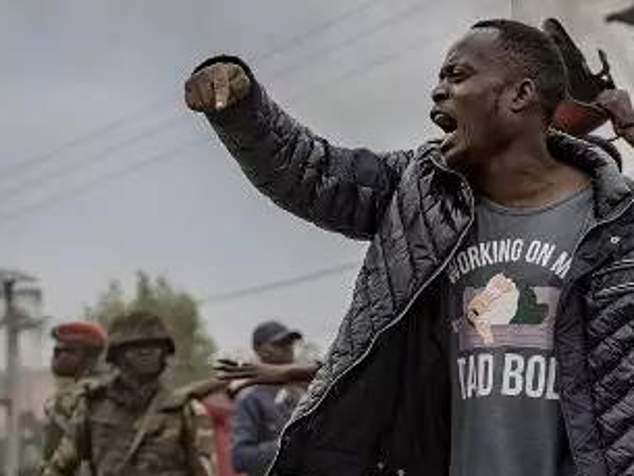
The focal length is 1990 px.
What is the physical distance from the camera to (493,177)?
422 cm

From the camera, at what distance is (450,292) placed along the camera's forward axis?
13.6 feet

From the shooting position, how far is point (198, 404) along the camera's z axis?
32.8ft

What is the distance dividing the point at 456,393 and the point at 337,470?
0.29 m

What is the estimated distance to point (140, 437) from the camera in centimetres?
916

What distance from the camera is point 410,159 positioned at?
14.1 ft

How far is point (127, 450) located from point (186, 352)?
1590 inches

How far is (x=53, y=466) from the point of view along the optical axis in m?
9.36

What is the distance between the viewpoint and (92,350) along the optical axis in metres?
10.8

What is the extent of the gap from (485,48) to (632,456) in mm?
902

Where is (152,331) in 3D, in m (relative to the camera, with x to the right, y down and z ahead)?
(-0.75, 0.43, 9.31)

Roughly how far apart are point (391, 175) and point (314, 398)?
0.53 metres

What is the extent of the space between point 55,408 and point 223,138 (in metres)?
6.47

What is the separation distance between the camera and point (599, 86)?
487 cm

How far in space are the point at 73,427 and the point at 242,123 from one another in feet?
18.4

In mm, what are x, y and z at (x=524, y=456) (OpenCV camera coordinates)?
(417, 440, 3985)

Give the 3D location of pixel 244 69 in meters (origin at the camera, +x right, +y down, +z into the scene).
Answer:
(-0.14, -0.33, 3.92)

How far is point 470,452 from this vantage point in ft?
13.3
